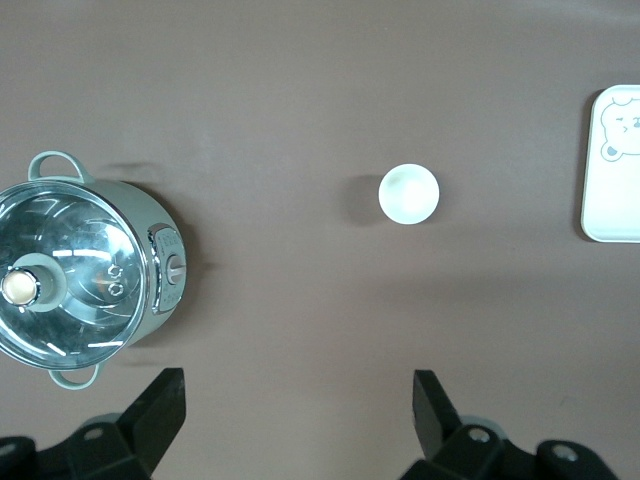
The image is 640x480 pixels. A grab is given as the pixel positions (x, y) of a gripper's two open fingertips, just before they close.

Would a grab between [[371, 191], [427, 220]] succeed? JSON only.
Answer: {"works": true}

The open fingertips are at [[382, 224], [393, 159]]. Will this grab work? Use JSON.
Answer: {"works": true}

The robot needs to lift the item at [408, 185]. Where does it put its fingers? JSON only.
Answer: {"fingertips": [[403, 160], [406, 227]]}

